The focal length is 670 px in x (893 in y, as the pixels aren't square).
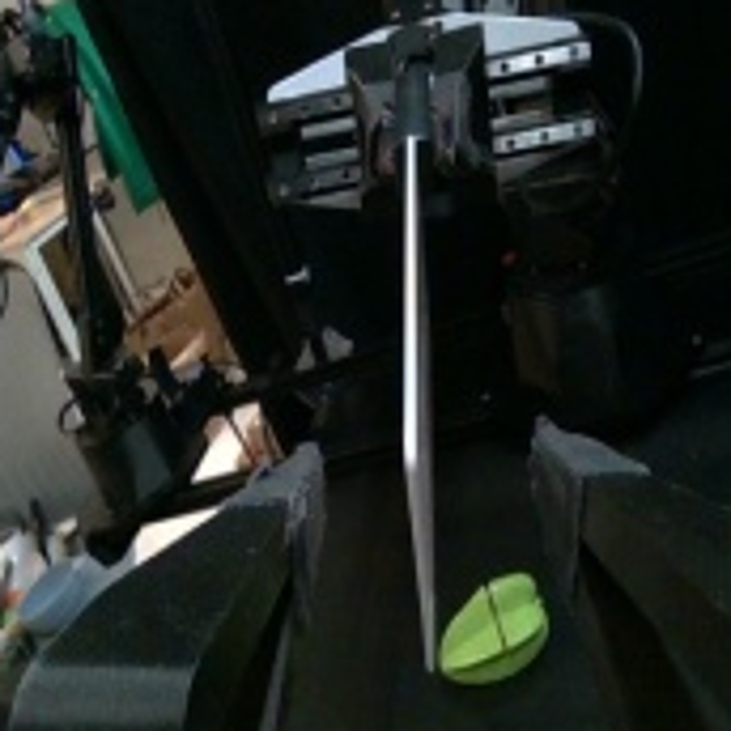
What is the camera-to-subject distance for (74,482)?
5.376ft

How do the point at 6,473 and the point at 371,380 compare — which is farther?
the point at 6,473

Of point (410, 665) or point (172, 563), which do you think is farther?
point (410, 665)

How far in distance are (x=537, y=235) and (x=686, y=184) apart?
20.8cm

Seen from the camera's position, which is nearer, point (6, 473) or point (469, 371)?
point (469, 371)

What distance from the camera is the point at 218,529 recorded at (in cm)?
10.6

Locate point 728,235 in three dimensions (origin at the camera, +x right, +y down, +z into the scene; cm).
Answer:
(41.0, -11.0, 73.2)

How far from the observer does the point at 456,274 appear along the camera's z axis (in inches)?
33.98

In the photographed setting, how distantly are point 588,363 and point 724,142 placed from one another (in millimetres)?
264

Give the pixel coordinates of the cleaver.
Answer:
(418, 359)

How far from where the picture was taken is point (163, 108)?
86.8cm

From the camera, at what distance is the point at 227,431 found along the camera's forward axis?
977mm

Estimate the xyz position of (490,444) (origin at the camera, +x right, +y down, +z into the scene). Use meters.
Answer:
(0.129, 0.061, 0.680)

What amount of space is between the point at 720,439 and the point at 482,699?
270 mm

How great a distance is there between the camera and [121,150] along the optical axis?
3.042 m

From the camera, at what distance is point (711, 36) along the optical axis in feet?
2.162

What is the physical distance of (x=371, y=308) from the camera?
910mm

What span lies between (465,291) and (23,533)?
4.161 feet
